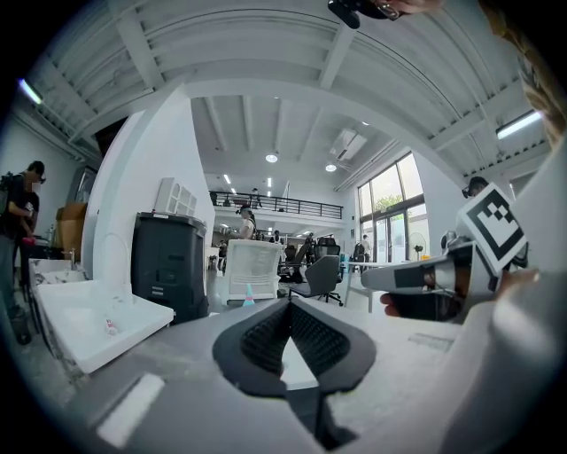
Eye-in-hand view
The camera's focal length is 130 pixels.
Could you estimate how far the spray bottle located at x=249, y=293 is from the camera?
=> Looks like 0.55m.
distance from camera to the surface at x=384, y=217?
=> 4.30m from the camera.
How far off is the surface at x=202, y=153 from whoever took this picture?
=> 5.36m.
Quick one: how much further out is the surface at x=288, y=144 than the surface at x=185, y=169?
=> Close to 2.77m.
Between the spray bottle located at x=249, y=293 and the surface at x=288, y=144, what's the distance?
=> approx 6.05m
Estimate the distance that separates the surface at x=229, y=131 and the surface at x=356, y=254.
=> Somewhere around 7.23m.
